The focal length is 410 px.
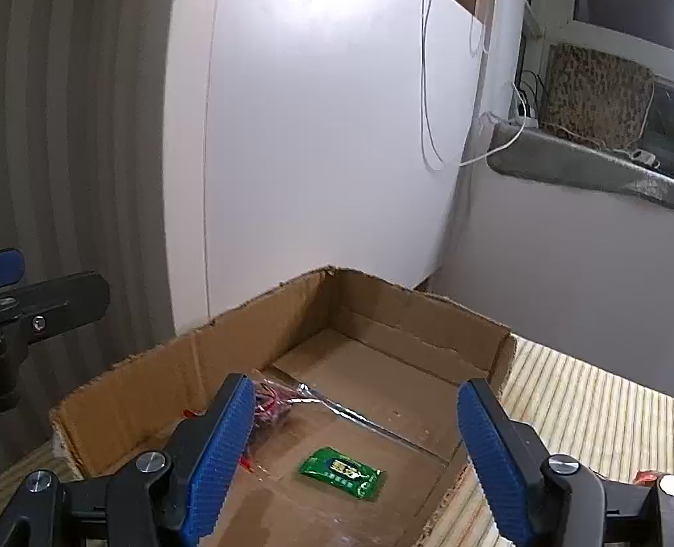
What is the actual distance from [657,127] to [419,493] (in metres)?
1.388

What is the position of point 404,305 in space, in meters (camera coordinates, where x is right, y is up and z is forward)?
(0.053, -0.025, 0.315)

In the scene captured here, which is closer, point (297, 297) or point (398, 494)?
point (398, 494)

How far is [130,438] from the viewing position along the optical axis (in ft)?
0.652

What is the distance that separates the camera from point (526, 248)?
2.394 ft

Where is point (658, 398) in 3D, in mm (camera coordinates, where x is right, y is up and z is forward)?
(308, -120, 285)

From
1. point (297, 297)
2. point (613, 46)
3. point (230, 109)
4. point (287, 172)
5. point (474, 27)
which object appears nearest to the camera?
point (230, 109)

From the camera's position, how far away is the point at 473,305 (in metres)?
0.831

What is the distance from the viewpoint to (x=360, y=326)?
34.1 cm

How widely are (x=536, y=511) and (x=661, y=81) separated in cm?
150.2

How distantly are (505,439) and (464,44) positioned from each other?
67.4cm

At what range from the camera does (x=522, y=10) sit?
0.789 metres

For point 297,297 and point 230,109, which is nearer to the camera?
point 230,109

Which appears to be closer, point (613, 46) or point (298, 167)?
point (298, 167)

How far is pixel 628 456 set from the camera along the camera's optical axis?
0.749 feet

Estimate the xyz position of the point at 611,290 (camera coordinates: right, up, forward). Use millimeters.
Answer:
(522, -31, 645)

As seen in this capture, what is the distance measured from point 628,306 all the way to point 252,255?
0.695 meters

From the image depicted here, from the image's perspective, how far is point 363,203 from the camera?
1.591 ft

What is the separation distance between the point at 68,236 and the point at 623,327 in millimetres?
882

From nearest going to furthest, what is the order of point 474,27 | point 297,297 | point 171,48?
point 171,48
point 297,297
point 474,27

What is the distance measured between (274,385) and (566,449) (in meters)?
0.220

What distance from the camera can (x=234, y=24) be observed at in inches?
9.35

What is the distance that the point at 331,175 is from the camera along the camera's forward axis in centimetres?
40.9
